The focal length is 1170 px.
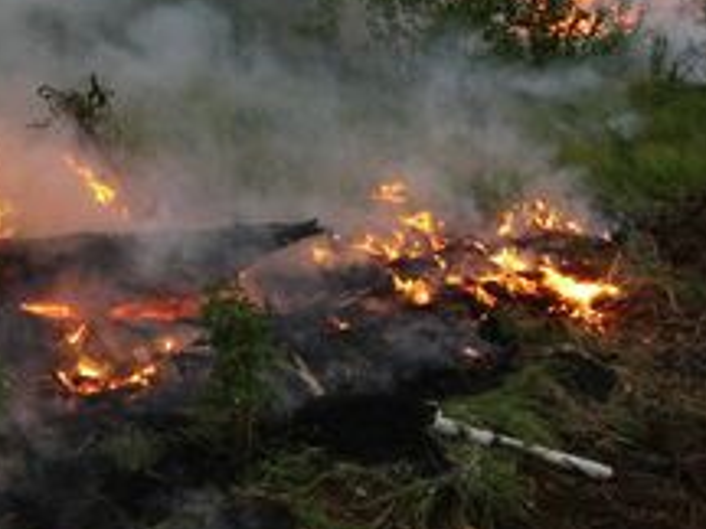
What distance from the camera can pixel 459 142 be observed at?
10288mm

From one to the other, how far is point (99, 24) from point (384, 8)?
9.93 ft

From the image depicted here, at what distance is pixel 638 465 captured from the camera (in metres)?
5.55

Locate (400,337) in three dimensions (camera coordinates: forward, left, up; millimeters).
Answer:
(6725, -279, -420)

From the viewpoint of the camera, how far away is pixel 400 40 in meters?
11.8

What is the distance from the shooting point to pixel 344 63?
1165 cm

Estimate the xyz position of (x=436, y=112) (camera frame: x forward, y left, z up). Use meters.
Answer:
(10.97, -0.79, 1.44)

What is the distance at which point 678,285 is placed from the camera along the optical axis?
8015mm

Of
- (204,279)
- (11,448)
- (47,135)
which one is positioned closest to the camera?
(11,448)

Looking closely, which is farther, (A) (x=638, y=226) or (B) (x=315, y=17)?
(B) (x=315, y=17)

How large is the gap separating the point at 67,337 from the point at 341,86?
5488mm

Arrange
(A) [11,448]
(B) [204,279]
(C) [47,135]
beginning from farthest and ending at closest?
(C) [47,135], (B) [204,279], (A) [11,448]

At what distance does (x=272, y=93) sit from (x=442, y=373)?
445 cm

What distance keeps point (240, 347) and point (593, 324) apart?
3.04m

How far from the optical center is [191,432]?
5.37m

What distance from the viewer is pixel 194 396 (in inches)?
226

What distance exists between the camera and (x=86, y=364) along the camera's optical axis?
6.01 meters

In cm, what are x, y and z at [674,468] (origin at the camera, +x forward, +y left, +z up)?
(551, -153, -97)

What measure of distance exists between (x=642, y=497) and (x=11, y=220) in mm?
4597

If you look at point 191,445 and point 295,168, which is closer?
point 191,445

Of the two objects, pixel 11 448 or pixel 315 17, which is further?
pixel 315 17

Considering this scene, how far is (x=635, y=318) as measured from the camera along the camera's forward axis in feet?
24.8

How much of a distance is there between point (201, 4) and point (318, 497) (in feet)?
24.2
